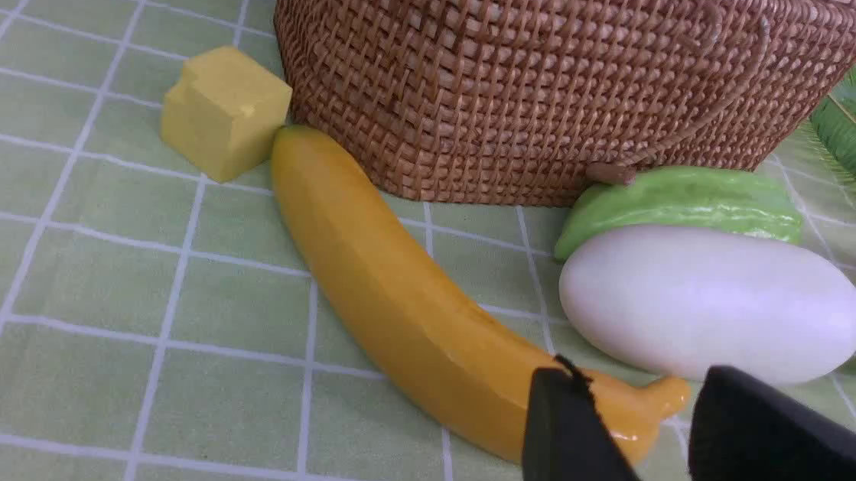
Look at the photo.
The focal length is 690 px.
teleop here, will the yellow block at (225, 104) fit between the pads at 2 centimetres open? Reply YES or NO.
NO

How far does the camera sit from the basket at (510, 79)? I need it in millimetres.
271

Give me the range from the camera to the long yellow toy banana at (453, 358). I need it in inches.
8.6

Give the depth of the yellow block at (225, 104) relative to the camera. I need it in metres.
0.259

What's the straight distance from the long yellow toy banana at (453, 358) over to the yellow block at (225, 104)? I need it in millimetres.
126

